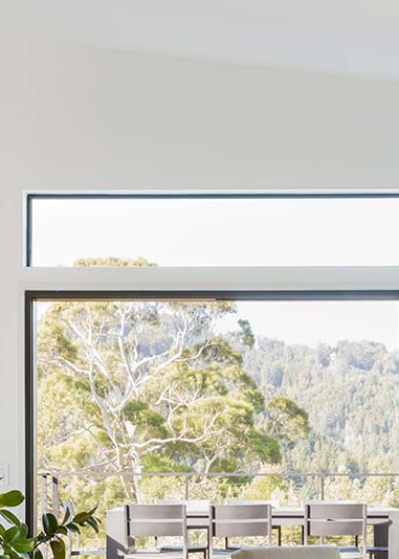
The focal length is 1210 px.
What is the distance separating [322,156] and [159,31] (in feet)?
3.90

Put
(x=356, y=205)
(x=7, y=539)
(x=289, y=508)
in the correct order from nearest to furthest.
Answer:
(x=7, y=539) → (x=356, y=205) → (x=289, y=508)

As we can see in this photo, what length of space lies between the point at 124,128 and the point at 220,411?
5631 mm

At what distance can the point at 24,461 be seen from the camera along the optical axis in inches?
270

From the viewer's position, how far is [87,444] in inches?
474

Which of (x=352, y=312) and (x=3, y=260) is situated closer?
(x=3, y=260)

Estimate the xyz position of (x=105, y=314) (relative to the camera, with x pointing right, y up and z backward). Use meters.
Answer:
(-0.95, -0.35, -12.25)

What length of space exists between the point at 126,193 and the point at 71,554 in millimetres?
3280

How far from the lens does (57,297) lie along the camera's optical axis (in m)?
6.98

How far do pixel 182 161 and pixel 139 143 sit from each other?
0.88ft

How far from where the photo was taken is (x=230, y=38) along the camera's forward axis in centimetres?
656

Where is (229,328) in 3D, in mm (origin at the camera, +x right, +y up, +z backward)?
(305, -489, -12178)

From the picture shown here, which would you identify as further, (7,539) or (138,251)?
(138,251)

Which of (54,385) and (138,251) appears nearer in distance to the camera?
(138,251)

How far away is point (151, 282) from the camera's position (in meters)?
6.91

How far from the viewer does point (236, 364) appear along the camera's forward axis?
1223cm

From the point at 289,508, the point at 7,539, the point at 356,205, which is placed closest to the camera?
the point at 7,539

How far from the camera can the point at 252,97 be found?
7.04 meters

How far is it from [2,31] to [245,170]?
63.5 inches

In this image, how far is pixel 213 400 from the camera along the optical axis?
40.1 ft

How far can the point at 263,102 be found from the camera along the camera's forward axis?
7.04 m

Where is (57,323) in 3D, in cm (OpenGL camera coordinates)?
(-142, -44, -1215)

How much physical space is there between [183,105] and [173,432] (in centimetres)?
572
